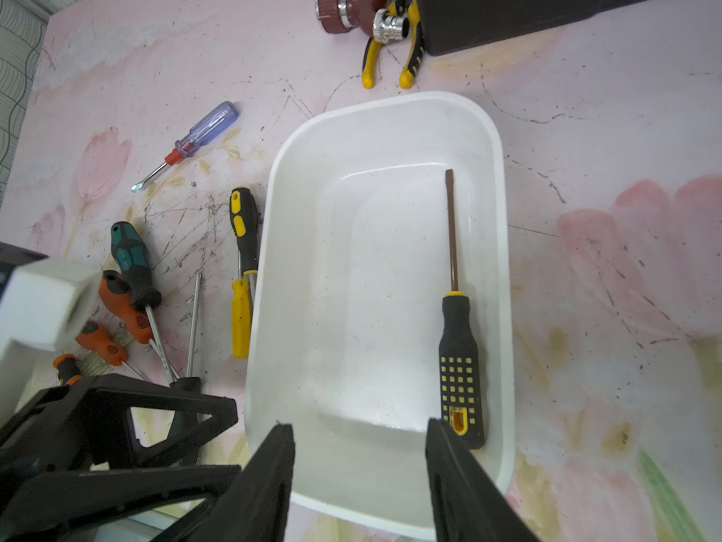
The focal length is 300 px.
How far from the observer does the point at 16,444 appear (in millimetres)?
132

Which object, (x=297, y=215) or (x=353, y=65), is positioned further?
(x=353, y=65)

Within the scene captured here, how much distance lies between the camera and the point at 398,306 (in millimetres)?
247

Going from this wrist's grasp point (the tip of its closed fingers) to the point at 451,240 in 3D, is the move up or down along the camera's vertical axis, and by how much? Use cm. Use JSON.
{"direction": "up", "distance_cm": 7.1}

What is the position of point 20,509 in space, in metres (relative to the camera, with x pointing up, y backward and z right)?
(-0.077, -0.105, -0.118)

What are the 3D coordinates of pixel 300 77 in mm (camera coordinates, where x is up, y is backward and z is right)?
(202, -333, -67)

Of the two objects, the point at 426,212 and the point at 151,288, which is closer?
the point at 426,212

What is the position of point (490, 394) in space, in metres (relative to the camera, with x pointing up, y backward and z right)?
(-0.074, -0.197, 0.083)

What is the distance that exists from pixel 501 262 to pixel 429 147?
0.400 feet

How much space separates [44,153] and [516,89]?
2.274ft

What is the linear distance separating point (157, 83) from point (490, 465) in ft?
1.833

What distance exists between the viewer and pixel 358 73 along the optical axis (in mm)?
308

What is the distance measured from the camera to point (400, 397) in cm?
23.4

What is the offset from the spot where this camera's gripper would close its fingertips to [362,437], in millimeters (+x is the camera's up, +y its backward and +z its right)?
(-69, -138, 2)

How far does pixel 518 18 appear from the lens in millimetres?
242

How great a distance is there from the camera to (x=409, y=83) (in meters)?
0.277

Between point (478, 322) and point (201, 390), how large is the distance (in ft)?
0.881

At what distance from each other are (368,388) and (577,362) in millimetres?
147

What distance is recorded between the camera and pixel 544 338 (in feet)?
0.704

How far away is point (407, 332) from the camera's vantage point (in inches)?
9.50

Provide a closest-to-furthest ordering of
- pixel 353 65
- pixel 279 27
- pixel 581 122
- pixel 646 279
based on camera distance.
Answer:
pixel 646 279 < pixel 581 122 < pixel 353 65 < pixel 279 27

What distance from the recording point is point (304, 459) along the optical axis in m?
0.210

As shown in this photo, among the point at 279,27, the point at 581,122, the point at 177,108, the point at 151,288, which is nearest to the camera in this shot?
the point at 581,122

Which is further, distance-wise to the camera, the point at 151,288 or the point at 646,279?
the point at 151,288

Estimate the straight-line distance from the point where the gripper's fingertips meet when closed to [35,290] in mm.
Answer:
136

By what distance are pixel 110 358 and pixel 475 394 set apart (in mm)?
372

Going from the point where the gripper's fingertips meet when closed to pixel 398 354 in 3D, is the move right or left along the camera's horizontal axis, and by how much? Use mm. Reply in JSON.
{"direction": "right", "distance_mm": 30}
